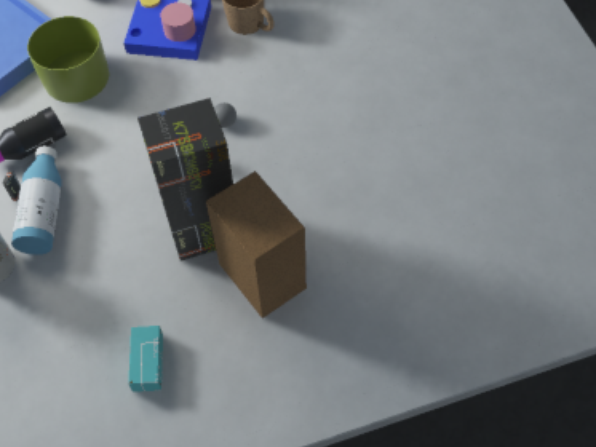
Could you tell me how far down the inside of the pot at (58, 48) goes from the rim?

about 8.0 centimetres

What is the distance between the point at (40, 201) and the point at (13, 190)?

about 7.2 centimetres

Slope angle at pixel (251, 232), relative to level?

about 0°

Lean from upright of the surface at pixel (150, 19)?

about 90°

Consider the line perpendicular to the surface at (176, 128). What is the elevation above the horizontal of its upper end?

about 90°

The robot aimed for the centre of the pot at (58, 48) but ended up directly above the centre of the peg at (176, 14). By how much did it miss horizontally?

about 18.6 centimetres

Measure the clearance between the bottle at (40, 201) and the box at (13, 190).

about 0.9 centimetres

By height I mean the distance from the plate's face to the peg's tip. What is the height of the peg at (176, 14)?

about 3.7 centimetres

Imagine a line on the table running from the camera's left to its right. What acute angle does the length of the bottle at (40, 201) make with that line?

about 89°

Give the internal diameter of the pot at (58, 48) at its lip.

about 11.0 centimetres

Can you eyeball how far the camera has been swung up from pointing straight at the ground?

about 30°

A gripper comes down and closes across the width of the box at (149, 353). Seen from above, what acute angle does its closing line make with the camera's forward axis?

about 87°

